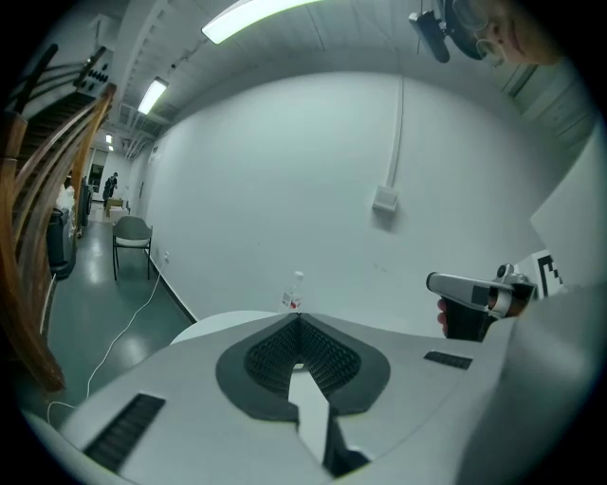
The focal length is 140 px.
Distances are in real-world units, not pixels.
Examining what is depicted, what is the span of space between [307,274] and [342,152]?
580mm

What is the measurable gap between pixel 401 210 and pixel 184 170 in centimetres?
178.2

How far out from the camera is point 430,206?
0.455m

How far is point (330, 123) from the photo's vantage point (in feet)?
1.947

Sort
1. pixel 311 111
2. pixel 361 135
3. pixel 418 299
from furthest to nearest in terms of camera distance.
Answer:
1. pixel 311 111
2. pixel 361 135
3. pixel 418 299

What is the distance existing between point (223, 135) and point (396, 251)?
54.20 inches

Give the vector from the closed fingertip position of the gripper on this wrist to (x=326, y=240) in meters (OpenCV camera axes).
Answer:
(0.089, -0.064, 0.493)

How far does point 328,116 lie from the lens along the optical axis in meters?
0.596

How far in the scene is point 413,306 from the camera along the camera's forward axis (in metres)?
0.476

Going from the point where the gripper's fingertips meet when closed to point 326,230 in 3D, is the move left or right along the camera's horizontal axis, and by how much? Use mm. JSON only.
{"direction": "right", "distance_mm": 89}

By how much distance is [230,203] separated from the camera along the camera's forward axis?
810 mm

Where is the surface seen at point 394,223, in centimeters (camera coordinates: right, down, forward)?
(35.5, -7.7, 50.9)

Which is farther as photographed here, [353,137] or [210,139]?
[210,139]

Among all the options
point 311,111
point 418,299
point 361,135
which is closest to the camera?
point 418,299

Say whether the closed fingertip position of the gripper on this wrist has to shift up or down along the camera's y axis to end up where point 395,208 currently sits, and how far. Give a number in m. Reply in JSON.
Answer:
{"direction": "up", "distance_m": 0.178}

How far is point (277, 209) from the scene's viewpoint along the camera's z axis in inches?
27.13

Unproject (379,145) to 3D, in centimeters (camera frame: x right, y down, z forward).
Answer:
(33.3, -42.9, 51.6)

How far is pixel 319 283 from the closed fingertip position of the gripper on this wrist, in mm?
522

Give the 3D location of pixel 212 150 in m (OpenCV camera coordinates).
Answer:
(-0.728, -0.743, 0.916)

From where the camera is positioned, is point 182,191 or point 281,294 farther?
point 182,191

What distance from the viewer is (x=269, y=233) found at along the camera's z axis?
70.4 centimetres

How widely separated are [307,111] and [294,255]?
801 millimetres

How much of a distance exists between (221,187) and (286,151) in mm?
505

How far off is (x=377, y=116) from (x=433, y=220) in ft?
1.781

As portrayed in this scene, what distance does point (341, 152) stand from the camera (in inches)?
22.71

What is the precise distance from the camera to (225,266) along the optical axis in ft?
2.703

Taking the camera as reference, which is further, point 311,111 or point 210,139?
point 210,139
